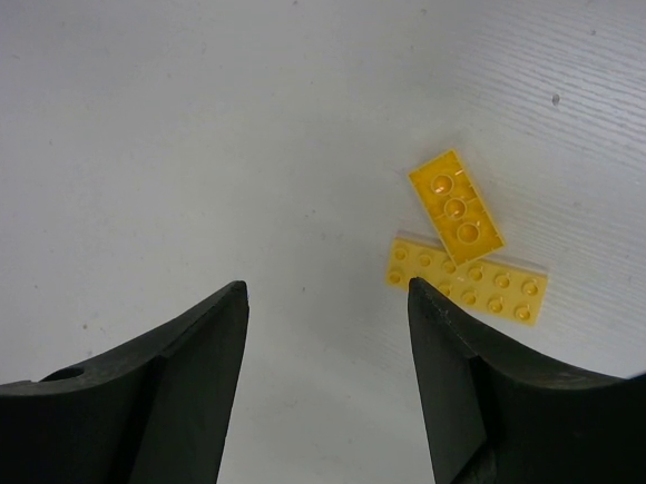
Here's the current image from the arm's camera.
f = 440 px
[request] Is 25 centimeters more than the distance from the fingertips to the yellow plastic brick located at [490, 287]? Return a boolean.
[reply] true
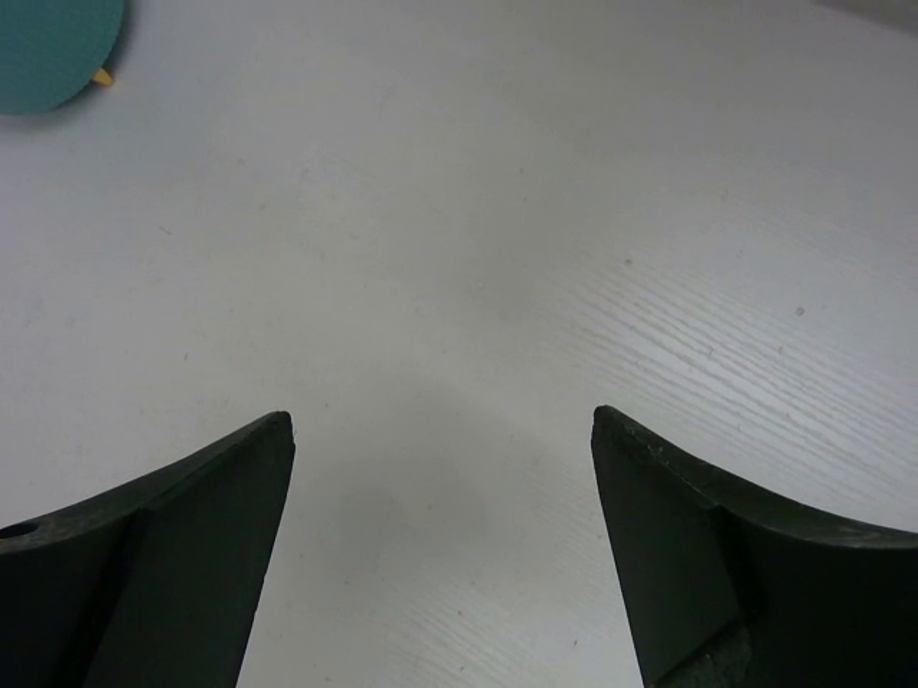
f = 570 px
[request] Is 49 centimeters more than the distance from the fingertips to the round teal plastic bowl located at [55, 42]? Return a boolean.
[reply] true
